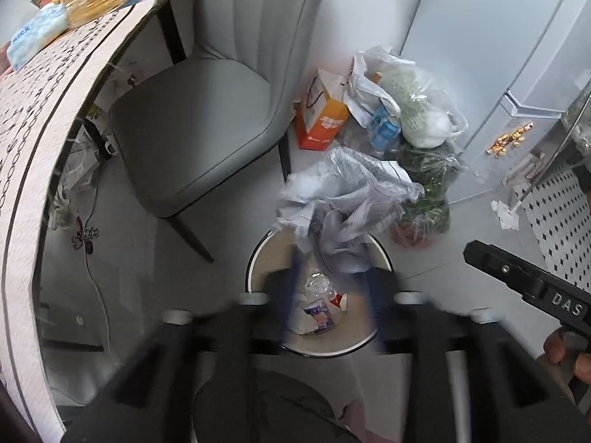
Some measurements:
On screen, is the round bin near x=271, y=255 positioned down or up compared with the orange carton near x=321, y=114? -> Down
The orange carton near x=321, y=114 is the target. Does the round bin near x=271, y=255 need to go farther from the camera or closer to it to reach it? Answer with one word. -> Farther
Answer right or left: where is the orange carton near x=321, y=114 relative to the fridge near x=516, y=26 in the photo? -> Left
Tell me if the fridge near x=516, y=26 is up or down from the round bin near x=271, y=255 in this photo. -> Up
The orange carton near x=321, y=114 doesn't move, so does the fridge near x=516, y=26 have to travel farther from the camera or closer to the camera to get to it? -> Farther
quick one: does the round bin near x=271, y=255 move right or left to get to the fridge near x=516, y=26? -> Right
